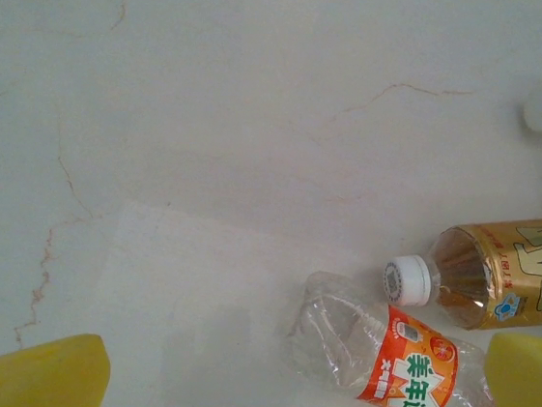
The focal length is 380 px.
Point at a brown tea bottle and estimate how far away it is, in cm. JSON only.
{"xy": [514, 274], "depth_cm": 20.8}
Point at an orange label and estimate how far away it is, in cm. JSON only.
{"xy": [415, 368], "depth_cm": 19.2}
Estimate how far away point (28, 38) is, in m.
0.27
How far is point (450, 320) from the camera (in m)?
0.24
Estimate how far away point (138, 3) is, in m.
0.29
